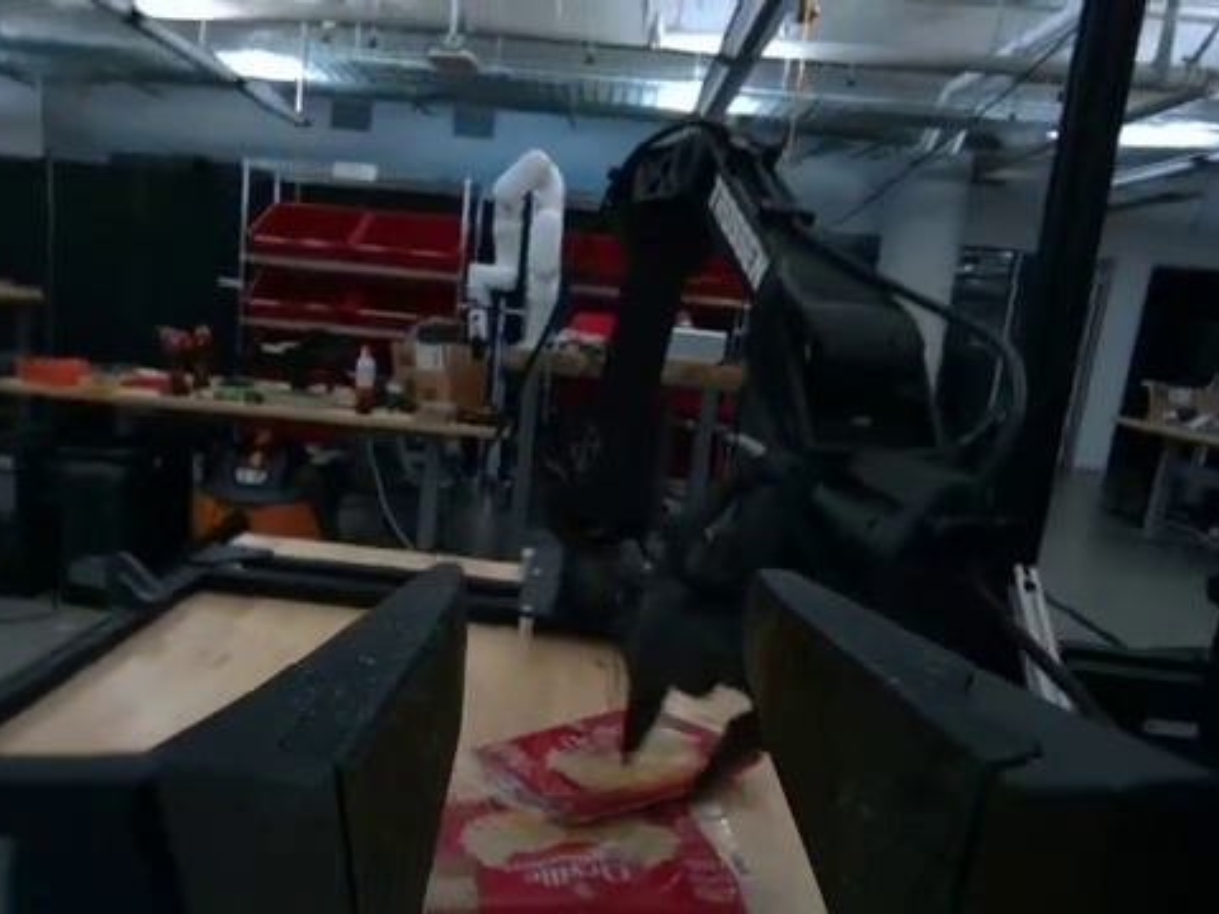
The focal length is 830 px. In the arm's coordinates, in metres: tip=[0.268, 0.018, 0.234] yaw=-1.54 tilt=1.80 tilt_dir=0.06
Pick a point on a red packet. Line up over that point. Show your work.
Red packet: at (524, 864)
Where the gripper would land: below the picture
Gap right in the picture ≈ 0.004 m
Gap up in the picture ≈ 0.297 m
Picture right, in the arm's axes = (cos(yaw), sin(yaw)) = (cos(-1.54), sin(-1.54)) = (0.031, -1.000)
Picture up, in the arm's axes = (-sin(yaw), cos(yaw)) = (1.000, 0.031)
Move = gap right × picture right + gap up × picture up = 0.004 × (0.031, -1.000) + 0.297 × (1.000, 0.031) = (0.297, 0.005) m
Goal = tip + move = (0.268, 0.018) + (0.297, 0.005) = (0.565, 0.023) m
Length of the move = √(0.297² + 0.005²) = 0.297 m
Lined up before the move (within 0.02 m)? 0.297 ≥ 0.02, so no
